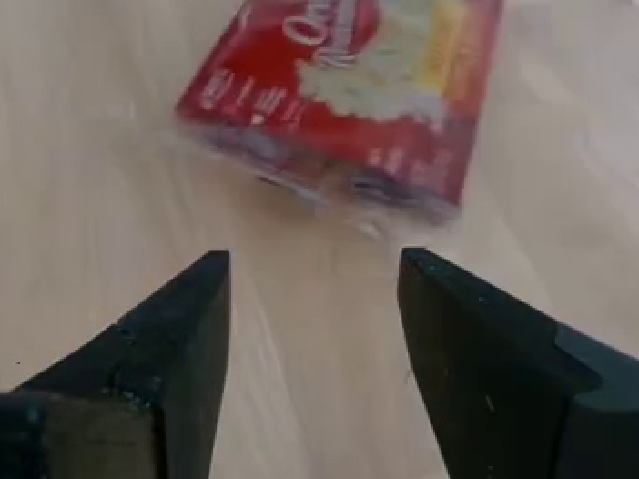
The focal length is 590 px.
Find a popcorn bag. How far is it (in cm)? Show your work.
Pixel: (332, 95)
Endpoints: (217, 42), (482, 101)
Size in pixels = sqrt((482 - 217)^2 + (101 - 42)^2) = 271 px
Real size: about 10.6 cm
Depth = focal length * real size / size in pixels = 590 * 10.6 / 271 = 23.1 cm
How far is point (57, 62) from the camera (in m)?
0.242
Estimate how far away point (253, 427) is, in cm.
16.2
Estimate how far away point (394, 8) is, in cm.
25.0
